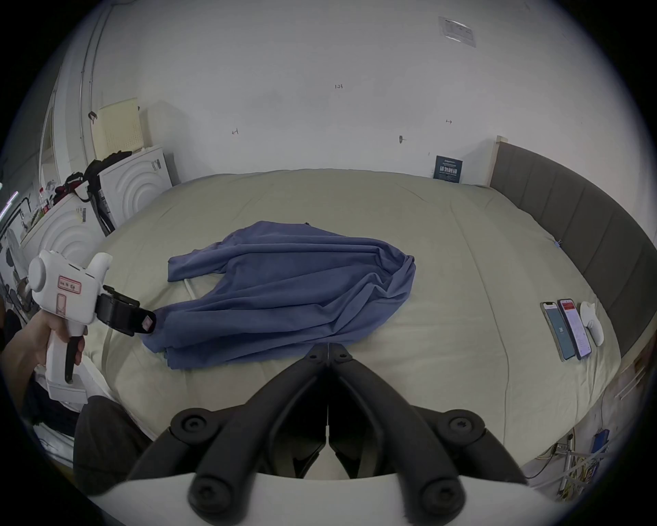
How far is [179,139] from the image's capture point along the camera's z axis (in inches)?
37.30

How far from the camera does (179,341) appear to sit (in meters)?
0.187

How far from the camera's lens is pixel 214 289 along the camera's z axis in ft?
0.908

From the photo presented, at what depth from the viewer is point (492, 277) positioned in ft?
1.017

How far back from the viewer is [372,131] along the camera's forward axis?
2.851ft

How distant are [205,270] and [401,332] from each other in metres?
0.356

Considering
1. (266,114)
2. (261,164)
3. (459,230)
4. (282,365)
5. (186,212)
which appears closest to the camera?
(282,365)

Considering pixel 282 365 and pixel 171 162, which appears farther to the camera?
pixel 171 162

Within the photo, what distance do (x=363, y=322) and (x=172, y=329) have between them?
0.248m

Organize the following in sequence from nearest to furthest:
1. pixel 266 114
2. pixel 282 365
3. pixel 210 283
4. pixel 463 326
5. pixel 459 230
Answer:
pixel 282 365, pixel 463 326, pixel 210 283, pixel 459 230, pixel 266 114

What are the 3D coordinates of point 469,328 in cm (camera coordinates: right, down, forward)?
(21.5, 10.0, 23.5)

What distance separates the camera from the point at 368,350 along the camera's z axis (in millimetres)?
227

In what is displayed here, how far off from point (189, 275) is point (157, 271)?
0.430ft

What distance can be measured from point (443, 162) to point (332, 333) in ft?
3.766

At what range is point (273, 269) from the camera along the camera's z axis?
292mm

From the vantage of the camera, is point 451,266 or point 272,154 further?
point 272,154

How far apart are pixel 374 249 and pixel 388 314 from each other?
0.105 metres

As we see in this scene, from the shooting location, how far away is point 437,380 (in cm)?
18.7

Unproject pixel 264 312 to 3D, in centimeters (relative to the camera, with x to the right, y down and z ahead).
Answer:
(-8.2, 6.2, 23.4)

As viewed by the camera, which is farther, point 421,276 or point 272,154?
point 272,154

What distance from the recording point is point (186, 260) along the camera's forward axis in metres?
0.322

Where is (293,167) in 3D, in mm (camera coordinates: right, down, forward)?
(-206, -567, 1049)

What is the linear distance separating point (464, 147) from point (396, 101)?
468 millimetres
